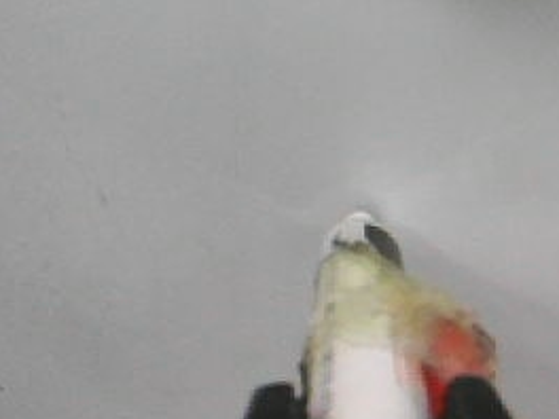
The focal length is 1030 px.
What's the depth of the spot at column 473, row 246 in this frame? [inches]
The depth is 7.8 inches.

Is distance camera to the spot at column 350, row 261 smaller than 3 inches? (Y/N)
N.

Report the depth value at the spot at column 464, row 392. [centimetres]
I'd estimate 10.8 centimetres.

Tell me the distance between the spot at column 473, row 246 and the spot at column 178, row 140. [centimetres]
Just about 8.3 centimetres.

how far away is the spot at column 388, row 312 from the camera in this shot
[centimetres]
The spot at column 388, row 312 sits about 12.1 centimetres away.

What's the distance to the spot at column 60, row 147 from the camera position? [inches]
The spot at column 60, row 147 sits about 11.3 inches away.

